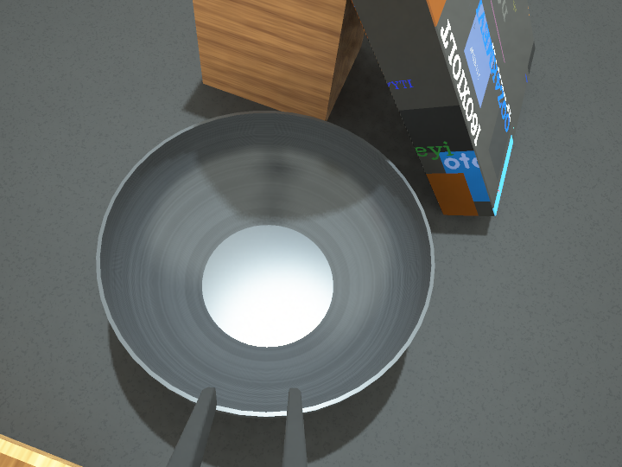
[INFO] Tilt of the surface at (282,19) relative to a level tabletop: 90°
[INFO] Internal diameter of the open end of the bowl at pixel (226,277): 121mm
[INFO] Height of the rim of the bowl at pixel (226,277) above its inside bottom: 40mm
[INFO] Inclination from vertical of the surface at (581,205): 90°
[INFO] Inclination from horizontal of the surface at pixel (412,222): 78°
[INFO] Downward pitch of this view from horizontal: 62°
